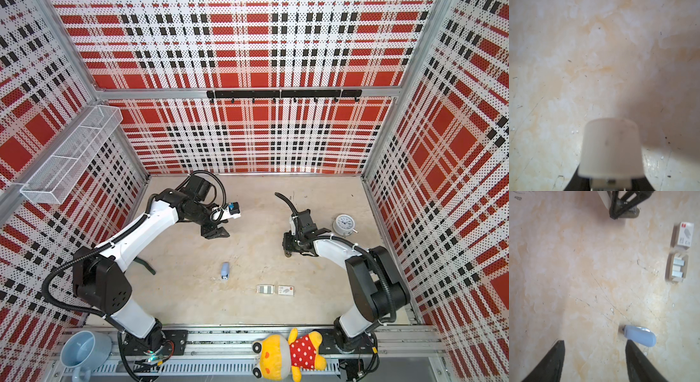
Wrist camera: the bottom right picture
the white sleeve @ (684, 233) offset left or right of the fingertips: Right: 0.211 m
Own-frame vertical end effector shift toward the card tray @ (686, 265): Up
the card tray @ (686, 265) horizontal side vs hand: Right
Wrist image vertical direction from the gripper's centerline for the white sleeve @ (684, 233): Up
